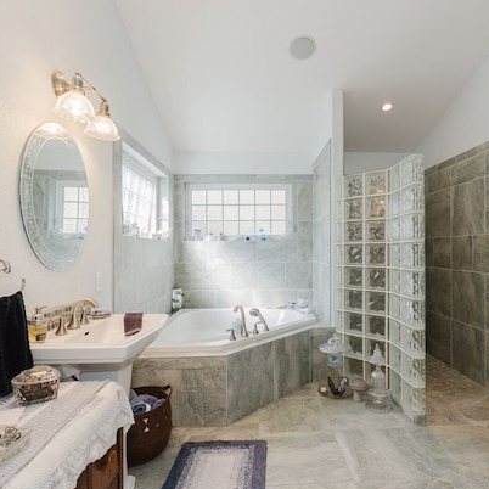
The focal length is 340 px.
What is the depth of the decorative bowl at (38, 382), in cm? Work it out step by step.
Opposite edges: (11, 385), (59, 385)
Real size ≈ 17.2 cm
Apparent size = 59 - 11 = 48 px
Depth = focal length · real size / apparent size = 340 · 17.2 / 48 = 121.8 cm
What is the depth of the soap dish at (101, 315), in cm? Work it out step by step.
Opposite edges: (90, 315), (111, 314)
Real size ≈ 12.8 cm
Apparent size = √((111 - 90)² + (315 - 314)²) = 21 px
Depth = focal length · real size / apparent size = 340 · 12.8 / 21 = 207.2 cm
